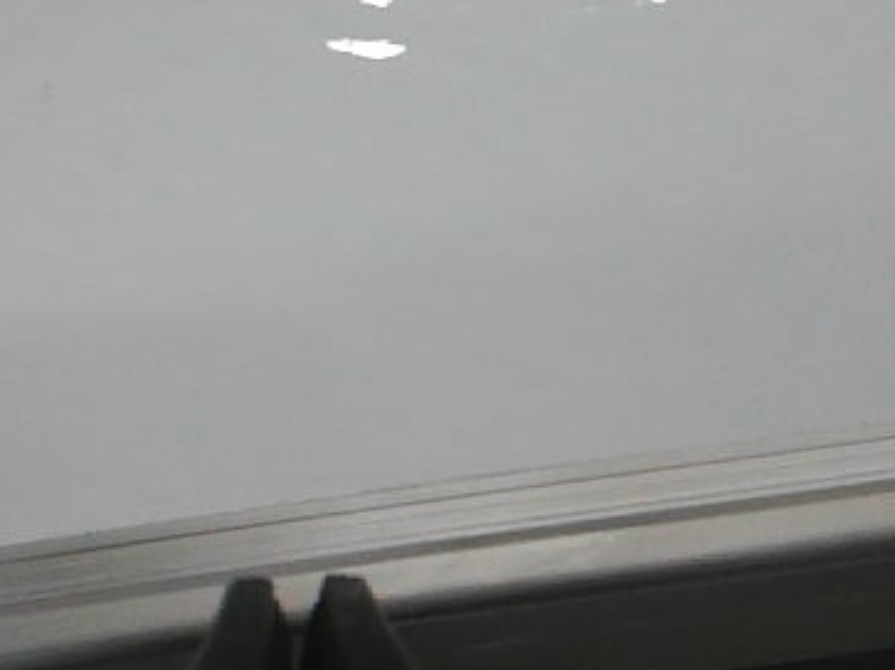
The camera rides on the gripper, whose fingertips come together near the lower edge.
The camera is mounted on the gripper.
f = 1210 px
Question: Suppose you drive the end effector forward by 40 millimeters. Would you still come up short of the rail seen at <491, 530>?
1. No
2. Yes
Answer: 2

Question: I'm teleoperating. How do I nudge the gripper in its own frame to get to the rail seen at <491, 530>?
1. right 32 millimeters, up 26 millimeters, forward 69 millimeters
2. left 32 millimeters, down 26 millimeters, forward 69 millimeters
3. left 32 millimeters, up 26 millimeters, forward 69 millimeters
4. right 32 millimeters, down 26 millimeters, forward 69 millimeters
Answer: 4

